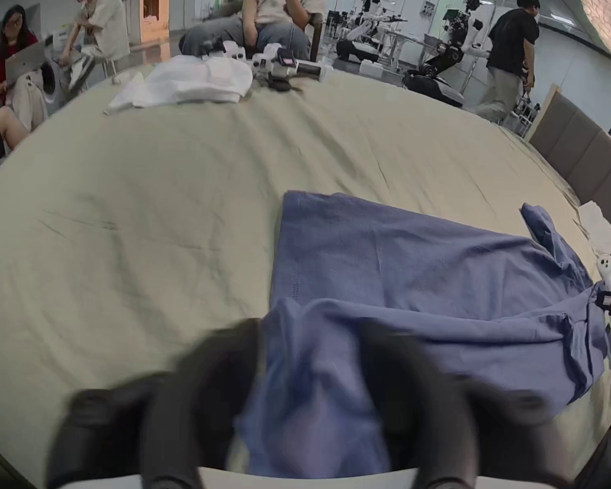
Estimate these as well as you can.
> I want to know how far the spot at (238, 225) is from the camera. Answer in a sentence.
Along the camera's viewing axis, the spot at (238, 225) is 21.2 centimetres out.
> Is the spot at (369, 130) or is the spot at (322, 212) the farther one from the camera? Answer in a sentence.
Looking at the spot at (369, 130) and the spot at (322, 212), the one further back is the spot at (369, 130).
> Estimate depth: the spot at (309, 155). Answer in a sentence.
The spot at (309, 155) lies at roughly 29.2 centimetres from the camera.
